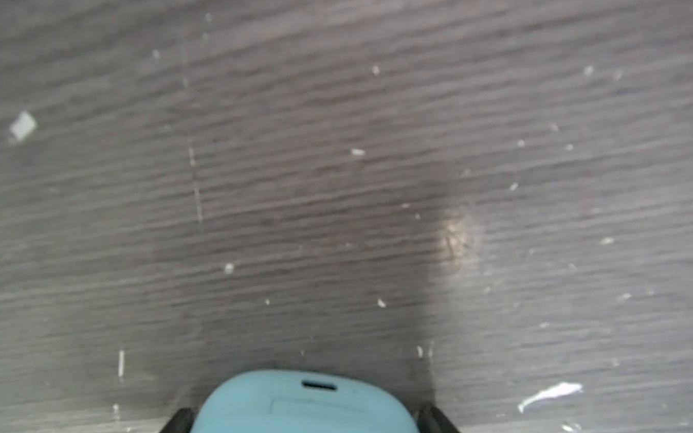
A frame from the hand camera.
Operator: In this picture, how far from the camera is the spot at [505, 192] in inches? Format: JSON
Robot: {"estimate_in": 2.9}
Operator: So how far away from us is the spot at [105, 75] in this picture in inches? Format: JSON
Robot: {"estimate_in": 2.3}
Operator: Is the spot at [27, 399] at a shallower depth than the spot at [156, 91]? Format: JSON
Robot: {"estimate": false}
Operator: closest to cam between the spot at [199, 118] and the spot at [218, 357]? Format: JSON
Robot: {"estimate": "spot at [199, 118]"}
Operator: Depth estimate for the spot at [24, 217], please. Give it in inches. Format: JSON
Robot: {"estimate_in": 2.7}
